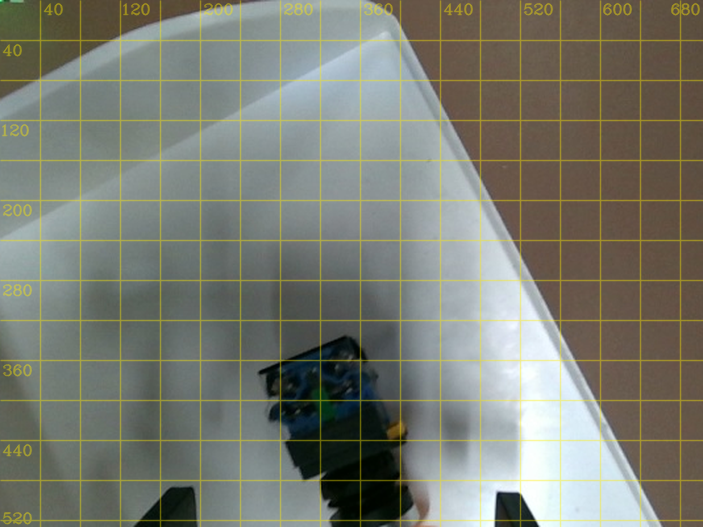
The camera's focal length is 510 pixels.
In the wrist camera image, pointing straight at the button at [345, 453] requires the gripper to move up.
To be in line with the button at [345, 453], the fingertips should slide 2mm left.
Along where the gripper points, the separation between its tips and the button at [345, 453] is 7mm.
